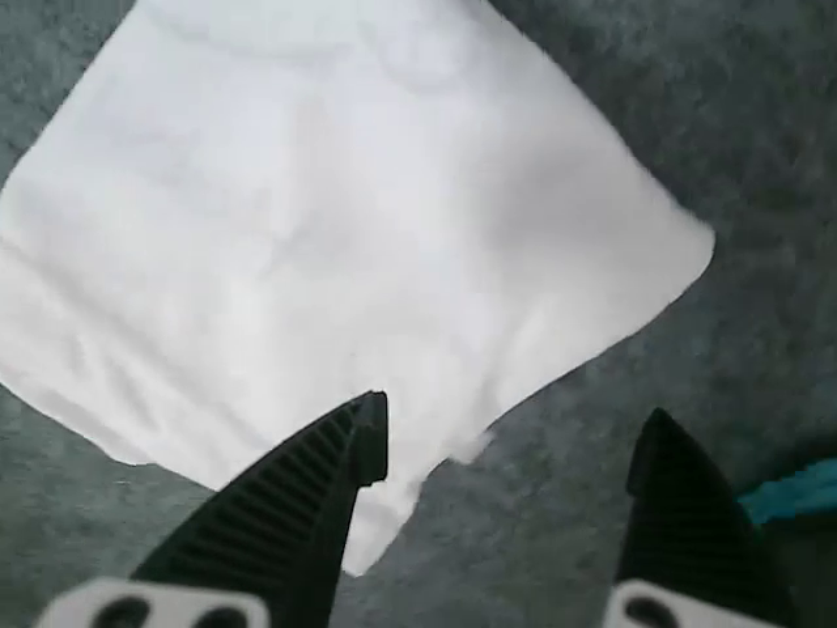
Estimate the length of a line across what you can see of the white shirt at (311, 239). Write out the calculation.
True size ≈ 19.6 cm
Opposite edges: (97, 444), (525, 36)
Size in the image = sqrt((525 - 97)^2 + (444 - 36)^2) = 591 px
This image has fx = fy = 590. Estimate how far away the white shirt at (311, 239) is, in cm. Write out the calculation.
Distance from the camera = focal length * true size / size in the image = 590 * 19.6 / 591 = 19.6 cm
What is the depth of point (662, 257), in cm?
18.6
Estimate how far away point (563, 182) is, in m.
0.178
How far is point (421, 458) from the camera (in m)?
0.214
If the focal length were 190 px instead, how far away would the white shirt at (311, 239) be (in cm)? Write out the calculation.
Distance from the camera = focal length * true size / size in the image = 190 * 19.6 / 591 = 6.3 cm
